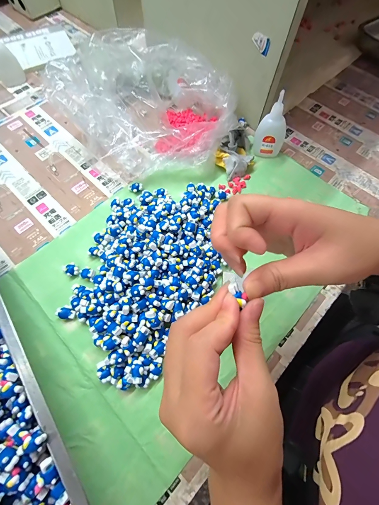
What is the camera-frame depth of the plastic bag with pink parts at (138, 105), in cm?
36.8
